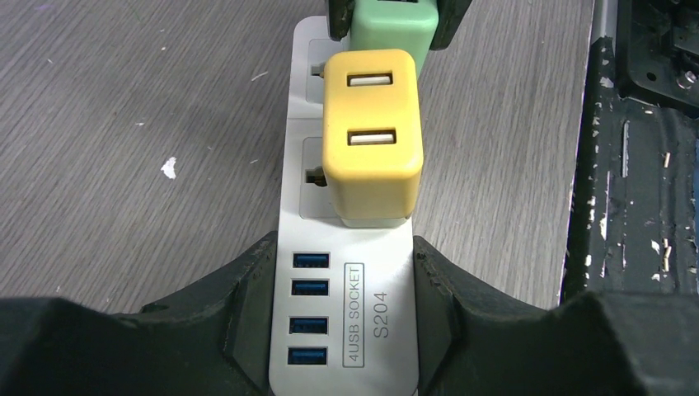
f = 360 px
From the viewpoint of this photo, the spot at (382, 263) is 12.3 cm away.
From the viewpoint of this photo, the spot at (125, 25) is 18.2 cm away.
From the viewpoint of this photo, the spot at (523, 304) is 7.6 cm away.
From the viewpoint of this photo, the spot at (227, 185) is 16.2 cm away.
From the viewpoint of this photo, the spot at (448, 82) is 20.0 cm away.
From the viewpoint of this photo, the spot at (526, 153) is 19.1 cm away.
